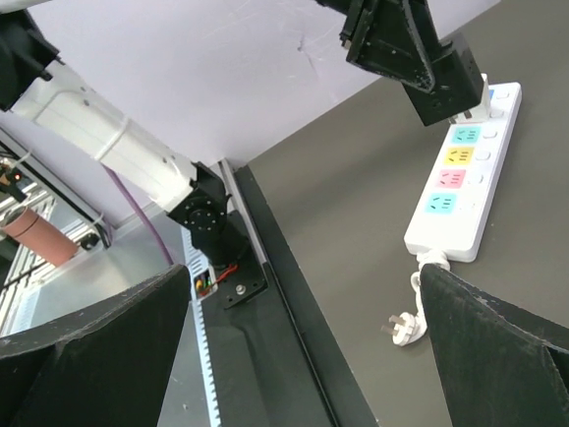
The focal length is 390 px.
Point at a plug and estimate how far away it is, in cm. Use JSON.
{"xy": [409, 329], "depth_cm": 38.6}
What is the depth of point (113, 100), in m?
0.716
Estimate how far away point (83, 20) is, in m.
0.634
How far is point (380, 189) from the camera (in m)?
0.567
